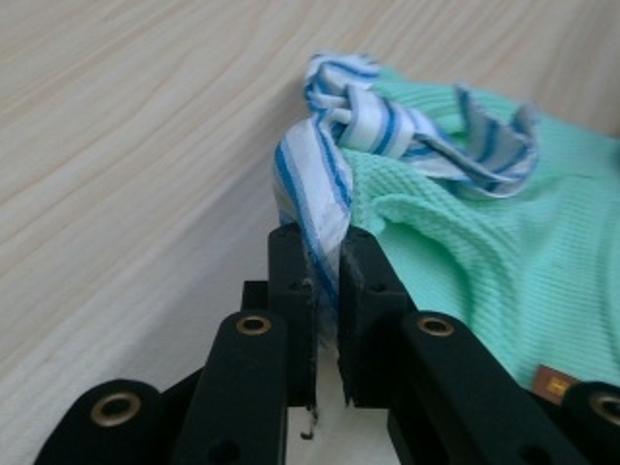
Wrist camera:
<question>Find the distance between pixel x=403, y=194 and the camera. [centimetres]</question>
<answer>16.0</answer>
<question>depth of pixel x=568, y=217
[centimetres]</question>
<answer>18.8</answer>
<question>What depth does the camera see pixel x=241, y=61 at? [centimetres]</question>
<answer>20.5</answer>
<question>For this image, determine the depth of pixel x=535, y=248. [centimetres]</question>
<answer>17.6</answer>
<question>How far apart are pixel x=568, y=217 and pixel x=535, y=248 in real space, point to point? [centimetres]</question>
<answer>2.7</answer>
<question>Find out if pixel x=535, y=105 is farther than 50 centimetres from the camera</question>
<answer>no</answer>
